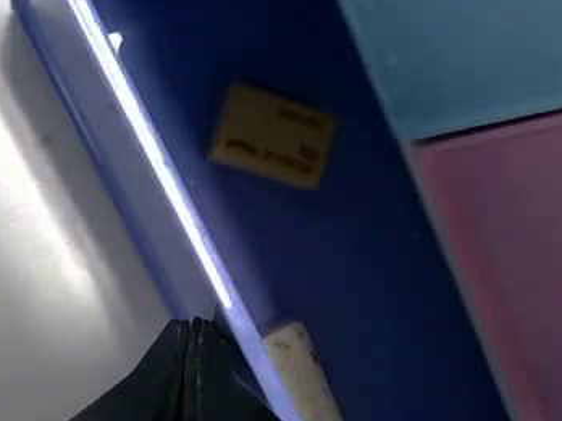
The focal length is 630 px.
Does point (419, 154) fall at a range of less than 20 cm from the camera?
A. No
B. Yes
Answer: B
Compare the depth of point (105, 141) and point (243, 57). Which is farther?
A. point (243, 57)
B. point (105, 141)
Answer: A
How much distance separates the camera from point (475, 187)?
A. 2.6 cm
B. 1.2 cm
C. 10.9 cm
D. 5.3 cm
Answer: C
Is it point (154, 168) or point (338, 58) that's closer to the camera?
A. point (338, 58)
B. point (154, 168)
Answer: B
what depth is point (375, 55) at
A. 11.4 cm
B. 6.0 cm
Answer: A
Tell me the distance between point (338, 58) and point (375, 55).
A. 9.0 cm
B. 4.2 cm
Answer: A
